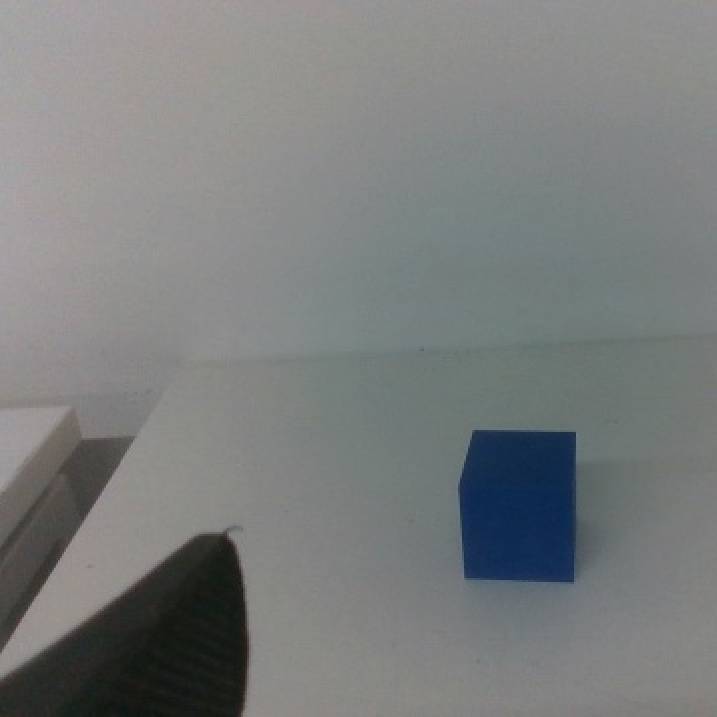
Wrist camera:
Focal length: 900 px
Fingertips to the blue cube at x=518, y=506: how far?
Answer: approx 11.0 in
